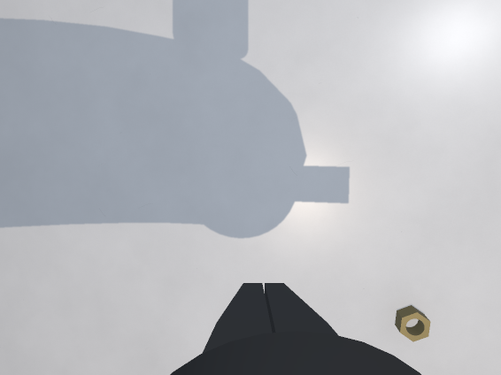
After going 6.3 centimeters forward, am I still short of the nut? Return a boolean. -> true
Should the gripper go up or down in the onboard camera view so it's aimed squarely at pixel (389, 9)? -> up
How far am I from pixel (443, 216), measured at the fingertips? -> about 17.3 centimeters
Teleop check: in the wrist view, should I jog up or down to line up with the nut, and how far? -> down 8.3 centimeters
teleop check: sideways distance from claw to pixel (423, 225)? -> right 12.4 centimeters
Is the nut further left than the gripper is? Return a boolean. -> false
